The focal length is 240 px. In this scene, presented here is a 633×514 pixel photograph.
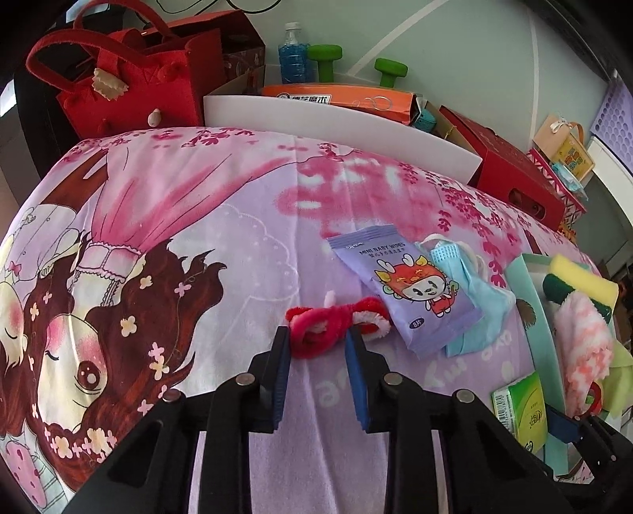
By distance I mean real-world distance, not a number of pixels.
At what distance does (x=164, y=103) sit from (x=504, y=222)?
0.49m

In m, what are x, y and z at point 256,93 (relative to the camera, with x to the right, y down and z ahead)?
(-0.125, -0.381, 0.405)

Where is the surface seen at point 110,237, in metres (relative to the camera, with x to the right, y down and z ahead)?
(-0.160, -0.027, 0.139)

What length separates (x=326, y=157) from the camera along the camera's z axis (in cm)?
23.6

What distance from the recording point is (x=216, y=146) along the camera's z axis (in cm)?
22.2

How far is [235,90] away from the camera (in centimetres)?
32.6

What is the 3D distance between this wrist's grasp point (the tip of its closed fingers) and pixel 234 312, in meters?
0.05

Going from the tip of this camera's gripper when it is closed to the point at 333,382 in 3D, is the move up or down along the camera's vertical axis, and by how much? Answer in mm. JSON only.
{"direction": "down", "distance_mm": 24}

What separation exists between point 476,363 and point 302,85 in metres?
0.40

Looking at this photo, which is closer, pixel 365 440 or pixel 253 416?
pixel 253 416

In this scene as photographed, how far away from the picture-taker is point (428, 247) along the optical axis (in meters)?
0.17

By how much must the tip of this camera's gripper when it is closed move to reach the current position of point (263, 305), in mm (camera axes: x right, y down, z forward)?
(-30, -16, 6)

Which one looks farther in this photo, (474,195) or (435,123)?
(435,123)

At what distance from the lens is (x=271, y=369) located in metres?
0.09

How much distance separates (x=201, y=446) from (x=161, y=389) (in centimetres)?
3.6

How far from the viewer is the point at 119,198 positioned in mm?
160

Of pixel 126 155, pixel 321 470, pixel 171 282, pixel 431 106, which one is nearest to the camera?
pixel 321 470

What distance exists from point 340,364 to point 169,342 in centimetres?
9.6

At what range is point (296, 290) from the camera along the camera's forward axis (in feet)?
0.48

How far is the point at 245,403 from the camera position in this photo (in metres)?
0.07

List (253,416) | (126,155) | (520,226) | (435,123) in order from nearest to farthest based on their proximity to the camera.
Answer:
(253,416), (126,155), (520,226), (435,123)

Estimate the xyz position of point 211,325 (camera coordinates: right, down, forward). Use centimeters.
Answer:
(-5.8, 3.0, 12.4)

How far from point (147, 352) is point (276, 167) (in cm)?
18.6

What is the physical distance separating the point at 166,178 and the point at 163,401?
0.650 feet

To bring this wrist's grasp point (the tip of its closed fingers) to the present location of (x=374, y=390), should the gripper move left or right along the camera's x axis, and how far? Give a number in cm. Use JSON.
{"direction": "right", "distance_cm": 2.1}

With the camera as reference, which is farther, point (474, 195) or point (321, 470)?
point (474, 195)

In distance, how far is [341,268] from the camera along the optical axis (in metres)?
0.16
